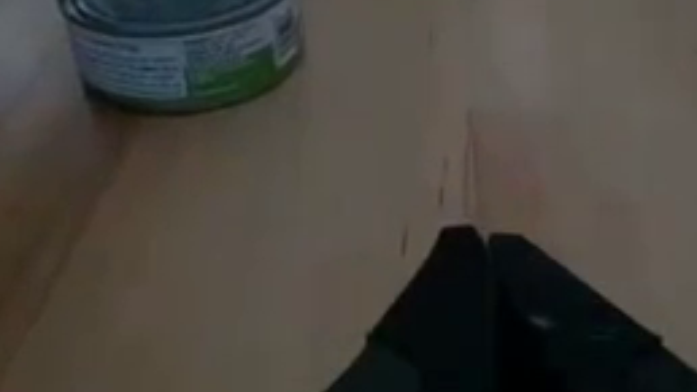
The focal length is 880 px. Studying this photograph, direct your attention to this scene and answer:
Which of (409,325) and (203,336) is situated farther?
(203,336)

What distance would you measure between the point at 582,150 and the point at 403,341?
208 millimetres

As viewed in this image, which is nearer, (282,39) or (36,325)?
(36,325)

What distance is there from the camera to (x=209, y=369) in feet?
0.696

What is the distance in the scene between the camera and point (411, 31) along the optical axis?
33.8cm

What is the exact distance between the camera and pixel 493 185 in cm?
25.9

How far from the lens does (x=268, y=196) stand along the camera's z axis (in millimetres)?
263

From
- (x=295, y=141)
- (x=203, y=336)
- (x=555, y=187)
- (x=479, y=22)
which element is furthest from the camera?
(x=479, y=22)

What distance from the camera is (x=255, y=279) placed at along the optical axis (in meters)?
0.235

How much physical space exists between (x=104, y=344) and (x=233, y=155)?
7.9cm

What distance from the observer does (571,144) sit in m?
0.272

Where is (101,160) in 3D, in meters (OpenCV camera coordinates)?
(-0.077, -0.012, 0.283)

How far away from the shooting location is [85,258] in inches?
9.73

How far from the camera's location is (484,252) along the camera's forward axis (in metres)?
0.098

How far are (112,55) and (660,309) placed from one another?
0.189m

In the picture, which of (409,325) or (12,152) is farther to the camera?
(12,152)

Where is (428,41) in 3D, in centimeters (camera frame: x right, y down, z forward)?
(3.1, -5.9, 33.0)

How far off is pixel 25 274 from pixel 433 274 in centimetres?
17.9

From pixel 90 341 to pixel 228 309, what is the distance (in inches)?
1.32

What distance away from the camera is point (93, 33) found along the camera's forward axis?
292mm

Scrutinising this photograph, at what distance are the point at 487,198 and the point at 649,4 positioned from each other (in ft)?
0.480

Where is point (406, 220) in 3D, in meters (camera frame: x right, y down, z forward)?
(0.017, 0.007, 0.249)

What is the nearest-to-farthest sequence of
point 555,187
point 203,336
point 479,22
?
point 203,336
point 555,187
point 479,22
